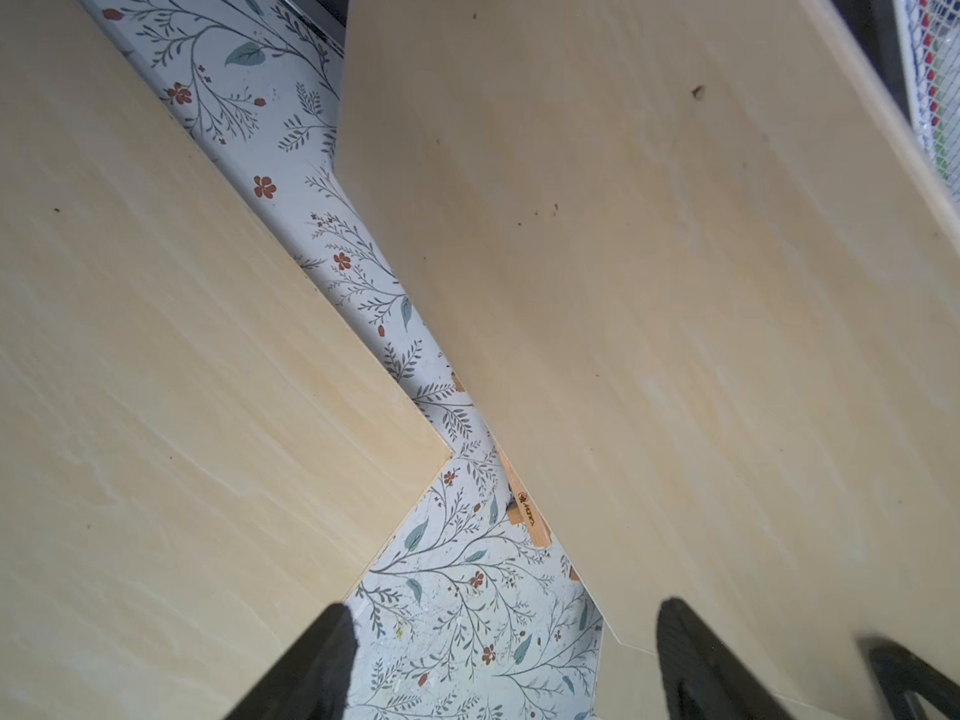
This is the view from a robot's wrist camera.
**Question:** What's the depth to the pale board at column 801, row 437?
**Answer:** Somewhere near 0.152 meters.

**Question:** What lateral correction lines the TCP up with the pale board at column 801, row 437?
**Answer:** It's 0.107 meters to the right.

